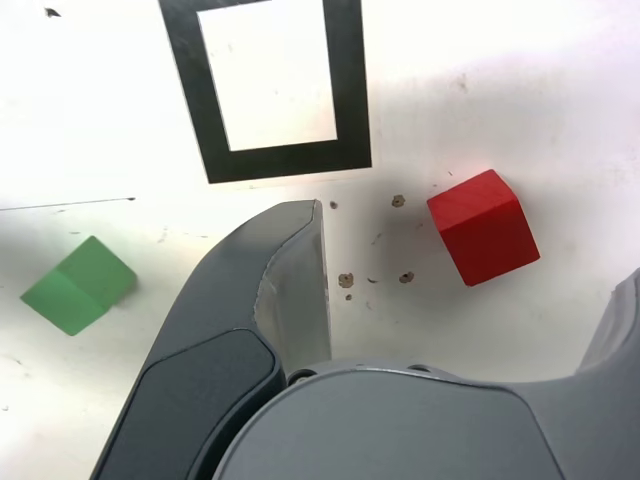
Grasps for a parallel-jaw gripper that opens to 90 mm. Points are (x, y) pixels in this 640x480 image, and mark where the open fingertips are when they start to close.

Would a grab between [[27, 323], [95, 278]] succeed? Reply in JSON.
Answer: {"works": false, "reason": "finger_hits_object"}

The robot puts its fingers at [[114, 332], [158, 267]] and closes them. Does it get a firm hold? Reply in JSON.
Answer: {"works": false, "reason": "slips"}

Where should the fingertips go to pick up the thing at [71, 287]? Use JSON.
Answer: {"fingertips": [[53, 248], [123, 304]]}

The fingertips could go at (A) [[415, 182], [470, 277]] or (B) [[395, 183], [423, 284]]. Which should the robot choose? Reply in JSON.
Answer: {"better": "A", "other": "slips"}

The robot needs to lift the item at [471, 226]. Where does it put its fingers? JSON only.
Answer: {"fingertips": [[423, 241], [529, 195]]}

